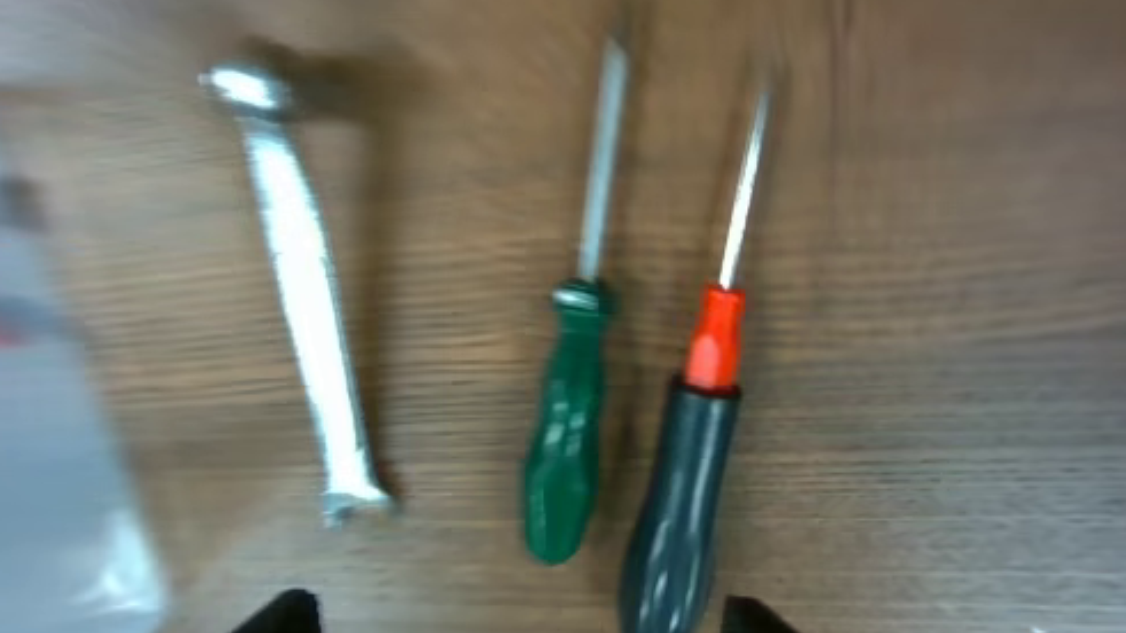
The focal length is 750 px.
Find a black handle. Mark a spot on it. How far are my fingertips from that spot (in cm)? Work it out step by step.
Where the fingertips would meet: at (516, 628), depth: about 9.5 cm
Black handle: at (670, 551), depth: about 18.1 cm
Ahead = object depth - fingertip depth = 18.1 - 9.5 = 8.6 cm
Right of the fingertips: about 3.7 cm
Down from the fingertips: about 1.3 cm
Straight-line distance = sqrt(ahead^2 + right^2 + down^2) = sqrt(8.6^2 + 3.7^2 + 1.3^2) = 9.5 cm
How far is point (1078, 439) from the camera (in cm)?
17.9
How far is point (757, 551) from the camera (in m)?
0.198
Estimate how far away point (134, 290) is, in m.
0.201
